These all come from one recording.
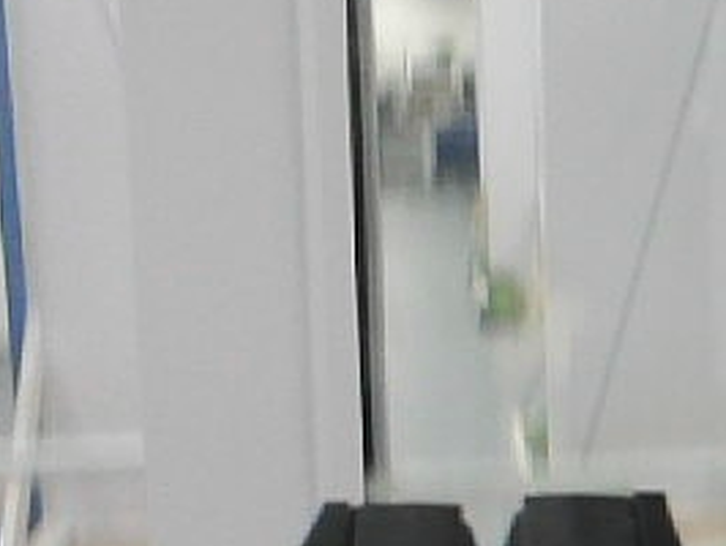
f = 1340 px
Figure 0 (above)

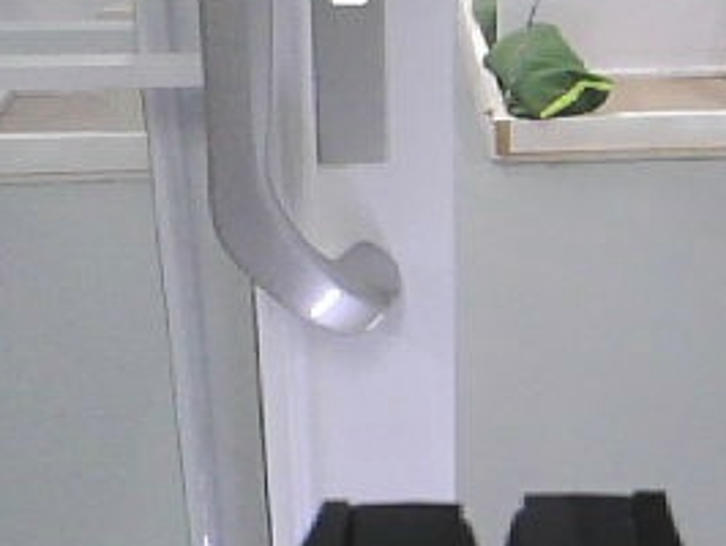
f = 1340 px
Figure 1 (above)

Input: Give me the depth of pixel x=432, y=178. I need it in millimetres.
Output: Approximately 513 mm.
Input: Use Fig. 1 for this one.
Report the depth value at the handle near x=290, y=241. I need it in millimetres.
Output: Close to 469 mm.
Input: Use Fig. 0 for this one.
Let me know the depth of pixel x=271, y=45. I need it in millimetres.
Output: Maybe 454 mm.
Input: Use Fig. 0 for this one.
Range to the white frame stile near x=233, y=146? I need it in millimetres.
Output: Its depth is about 466 mm.
